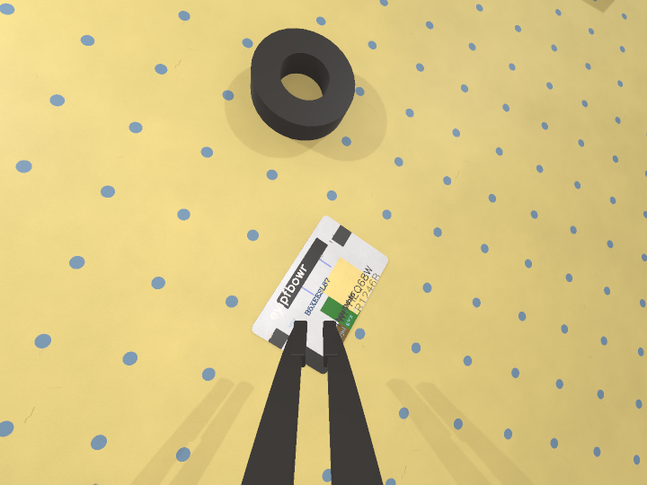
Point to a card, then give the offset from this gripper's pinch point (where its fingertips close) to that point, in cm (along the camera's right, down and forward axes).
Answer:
(322, 289), offset (0.3, -1.0, 4.6)

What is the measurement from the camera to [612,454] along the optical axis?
0.748 ft

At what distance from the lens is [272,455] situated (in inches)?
3.27

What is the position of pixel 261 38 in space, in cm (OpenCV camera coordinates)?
(-4.3, -13.9, 20.3)

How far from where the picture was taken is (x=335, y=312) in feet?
0.619

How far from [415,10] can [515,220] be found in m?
0.187

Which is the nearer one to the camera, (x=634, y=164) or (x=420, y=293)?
(x=420, y=293)

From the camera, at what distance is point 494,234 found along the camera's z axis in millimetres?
229

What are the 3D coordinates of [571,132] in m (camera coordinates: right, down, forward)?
(0.220, -0.098, 0.265)

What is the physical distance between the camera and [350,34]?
0.726ft

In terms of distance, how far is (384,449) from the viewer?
18.5 cm

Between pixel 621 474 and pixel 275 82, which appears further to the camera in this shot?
pixel 621 474

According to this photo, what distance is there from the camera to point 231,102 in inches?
7.54

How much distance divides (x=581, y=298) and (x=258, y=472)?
0.918 feet

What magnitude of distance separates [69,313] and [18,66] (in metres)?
0.139

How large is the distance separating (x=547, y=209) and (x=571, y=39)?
17.6cm

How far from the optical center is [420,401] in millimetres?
196

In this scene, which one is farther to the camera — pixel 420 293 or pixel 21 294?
pixel 420 293
